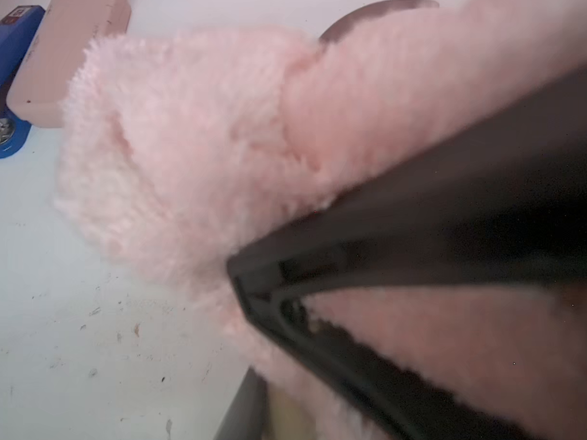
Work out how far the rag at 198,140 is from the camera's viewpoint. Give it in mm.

I'd estimate 62 mm.

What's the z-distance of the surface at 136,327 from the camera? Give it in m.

Roughly 0.236 m from the viewpoint.

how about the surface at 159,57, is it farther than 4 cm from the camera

Yep.

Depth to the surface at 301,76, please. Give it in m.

It's about 0.062 m away.

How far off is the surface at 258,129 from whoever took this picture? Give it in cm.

Maybe 6.3 cm.

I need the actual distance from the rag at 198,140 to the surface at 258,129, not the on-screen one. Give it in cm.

Best guess: 1.2 cm.

